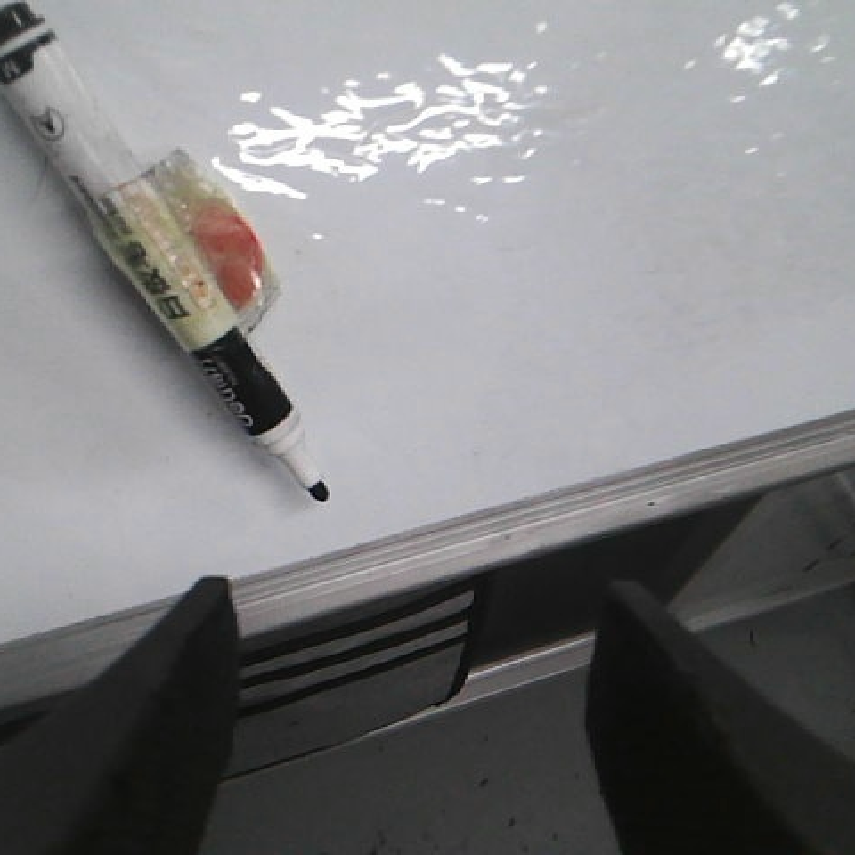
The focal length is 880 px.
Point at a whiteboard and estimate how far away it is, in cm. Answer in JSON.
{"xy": [585, 241], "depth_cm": 25.1}
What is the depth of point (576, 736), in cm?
105.6
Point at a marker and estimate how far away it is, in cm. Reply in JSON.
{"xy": [138, 230], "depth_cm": 19.1}
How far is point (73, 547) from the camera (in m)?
0.240
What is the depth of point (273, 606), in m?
0.261
